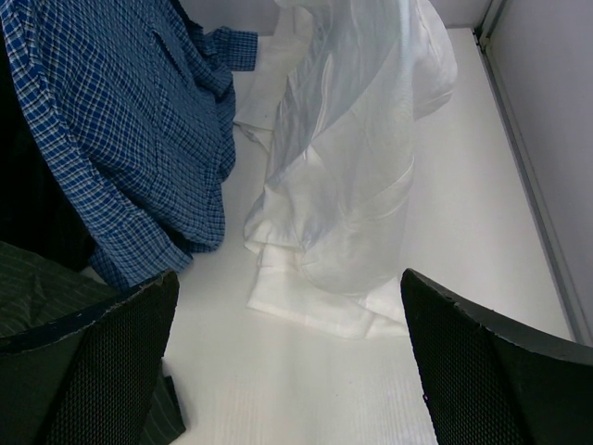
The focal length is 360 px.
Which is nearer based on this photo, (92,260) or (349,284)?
(349,284)

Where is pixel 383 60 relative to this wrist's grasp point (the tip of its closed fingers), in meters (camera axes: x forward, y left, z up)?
(0.018, -0.044, 0.097)

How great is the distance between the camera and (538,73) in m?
0.50

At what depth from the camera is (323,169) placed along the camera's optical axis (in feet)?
0.89

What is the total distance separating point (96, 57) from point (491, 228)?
1.497 ft

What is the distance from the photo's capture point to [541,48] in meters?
0.49

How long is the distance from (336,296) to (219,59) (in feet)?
1.36

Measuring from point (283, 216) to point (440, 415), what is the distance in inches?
12.23

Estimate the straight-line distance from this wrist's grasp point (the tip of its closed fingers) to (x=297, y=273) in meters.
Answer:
0.29

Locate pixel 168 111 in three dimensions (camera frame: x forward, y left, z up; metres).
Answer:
(0.320, 0.114, 0.101)

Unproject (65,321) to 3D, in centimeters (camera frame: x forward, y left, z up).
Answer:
(9.0, 5.8, -2.4)

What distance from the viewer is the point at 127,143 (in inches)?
9.88

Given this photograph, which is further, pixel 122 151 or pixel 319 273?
pixel 319 273

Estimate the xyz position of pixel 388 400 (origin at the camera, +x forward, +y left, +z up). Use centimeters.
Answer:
(37.6, -9.6, -18.2)

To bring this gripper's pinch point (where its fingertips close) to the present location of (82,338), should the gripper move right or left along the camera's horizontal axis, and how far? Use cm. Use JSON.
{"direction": "left", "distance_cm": 4.5}

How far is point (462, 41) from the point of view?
2.047ft

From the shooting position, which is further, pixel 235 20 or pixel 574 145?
pixel 235 20

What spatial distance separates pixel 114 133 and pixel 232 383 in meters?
0.28

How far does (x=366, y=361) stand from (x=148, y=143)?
1.007 feet

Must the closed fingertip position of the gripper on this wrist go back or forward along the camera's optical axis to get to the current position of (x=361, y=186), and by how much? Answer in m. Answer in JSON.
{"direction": "forward", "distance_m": 0.077}

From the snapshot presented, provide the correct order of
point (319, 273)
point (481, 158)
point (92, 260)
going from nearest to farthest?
point (319, 273) → point (92, 260) → point (481, 158)

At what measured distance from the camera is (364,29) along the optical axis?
208mm

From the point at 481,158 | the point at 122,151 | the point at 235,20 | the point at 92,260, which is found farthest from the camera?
the point at 235,20

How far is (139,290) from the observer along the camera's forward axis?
11.4cm

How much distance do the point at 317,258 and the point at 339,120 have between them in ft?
0.42

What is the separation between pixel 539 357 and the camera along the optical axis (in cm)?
6.7

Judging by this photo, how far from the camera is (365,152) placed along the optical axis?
0.21 m
